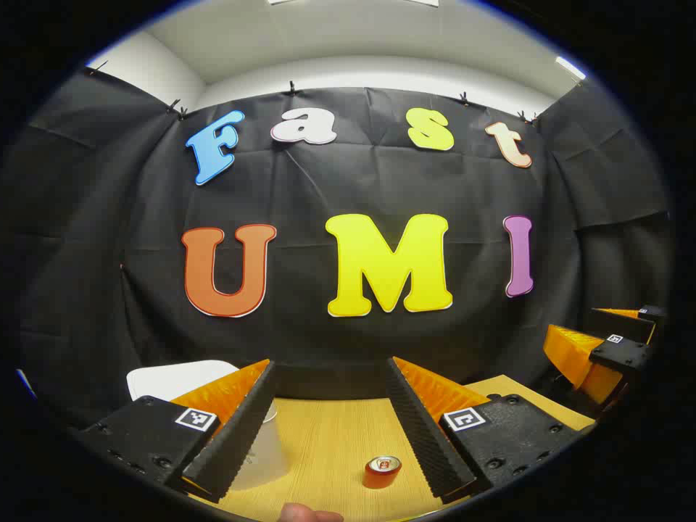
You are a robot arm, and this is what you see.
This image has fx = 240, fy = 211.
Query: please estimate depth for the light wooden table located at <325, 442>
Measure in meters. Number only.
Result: 0.386
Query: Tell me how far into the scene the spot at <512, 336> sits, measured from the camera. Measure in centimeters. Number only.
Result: 59.7
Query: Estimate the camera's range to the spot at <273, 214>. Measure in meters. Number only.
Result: 0.618
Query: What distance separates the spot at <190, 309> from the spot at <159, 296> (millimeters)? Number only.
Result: 130
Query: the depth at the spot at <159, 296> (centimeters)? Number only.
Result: 53.7
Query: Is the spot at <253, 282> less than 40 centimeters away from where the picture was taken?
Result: nope
